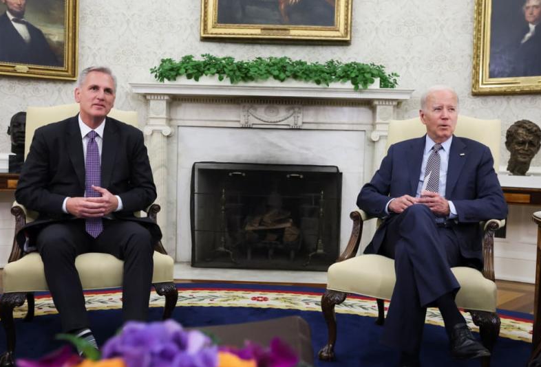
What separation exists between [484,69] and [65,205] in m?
3.95

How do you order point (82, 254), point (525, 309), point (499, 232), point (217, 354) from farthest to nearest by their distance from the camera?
point (499, 232) → point (525, 309) → point (82, 254) → point (217, 354)

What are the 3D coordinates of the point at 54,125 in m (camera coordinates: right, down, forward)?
(-1.20, -0.32, 2.79)

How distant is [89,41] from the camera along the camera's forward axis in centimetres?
502

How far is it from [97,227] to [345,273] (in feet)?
4.35

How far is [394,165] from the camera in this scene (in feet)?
9.49

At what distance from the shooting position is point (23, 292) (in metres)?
2.45

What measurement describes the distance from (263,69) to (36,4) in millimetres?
2285

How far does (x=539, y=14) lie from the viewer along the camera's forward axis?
446cm

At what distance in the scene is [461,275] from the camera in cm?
230

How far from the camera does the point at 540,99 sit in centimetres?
453

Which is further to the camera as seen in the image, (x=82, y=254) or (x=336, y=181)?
(x=336, y=181)

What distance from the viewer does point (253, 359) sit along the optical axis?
0.72 m

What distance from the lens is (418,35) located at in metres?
4.92

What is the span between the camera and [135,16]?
5053 mm

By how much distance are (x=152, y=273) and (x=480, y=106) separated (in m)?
3.66

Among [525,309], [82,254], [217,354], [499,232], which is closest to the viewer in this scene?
[217,354]

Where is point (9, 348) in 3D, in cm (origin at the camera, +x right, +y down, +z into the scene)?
(-127, 80, 244)

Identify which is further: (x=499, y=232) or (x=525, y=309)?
(x=499, y=232)

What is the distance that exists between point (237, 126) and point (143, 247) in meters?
2.56

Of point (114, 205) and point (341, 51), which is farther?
point (341, 51)

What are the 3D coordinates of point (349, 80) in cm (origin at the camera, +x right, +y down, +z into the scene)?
(74, -95, 457)

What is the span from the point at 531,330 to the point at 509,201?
125 cm
